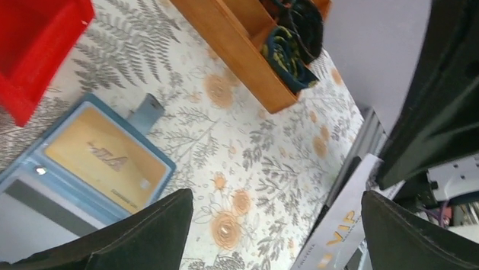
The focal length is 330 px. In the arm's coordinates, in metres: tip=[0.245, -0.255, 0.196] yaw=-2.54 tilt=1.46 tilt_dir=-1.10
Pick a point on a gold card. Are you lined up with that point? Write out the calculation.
Gold card: at (93, 148)
Where the gripper would land if lowered vertically: (100, 253)
Offset right in the image ≈ -0.033 m
Offset up in the image ≈ 0.075 m
Image right, in the arm's axes = (cos(yaw), sin(yaw)) = (cos(-2.54), sin(-2.54)) = (-0.824, -0.566)
Image up, in the arm's axes = (-sin(yaw), cos(yaw)) = (0.566, -0.824)
Move = offset right · image right + offset up · image up = -0.033 · (-0.824, -0.566) + 0.075 · (0.566, -0.824) = (0.070, -0.043) m
New position = tip + move = (0.245, -0.255) + (0.070, -0.043) = (0.315, -0.298) m
Length of the move = √(0.070² + (-0.043)²) = 0.082 m
Lined up (within 0.02 m)? 0.082 ≥ 0.02, so no
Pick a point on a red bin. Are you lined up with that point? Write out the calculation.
Red bin: at (25, 11)
Where the gripper would land if lowered vertically: (100, 253)
Offset right in the image ≈ -0.112 m
Offset up in the image ≈ 0.169 m
Image right, in the arm's axes = (cos(yaw), sin(yaw)) = (cos(-2.54), sin(-2.54)) = (-0.824, -0.566)
Image up, in the arm's axes = (-sin(yaw), cos(yaw)) = (0.566, -0.824)
Move = offset right · image right + offset up · image up = -0.112 · (-0.824, -0.566) + 0.169 · (0.566, -0.824) = (0.188, -0.076) m
New position = tip + move = (0.245, -0.255) + (0.188, -0.076) = (0.433, -0.331) m
Length of the move = √(0.188² + (-0.076)²) = 0.203 m
Lined up (within 0.02 m)? 0.203 ≥ 0.02, so no
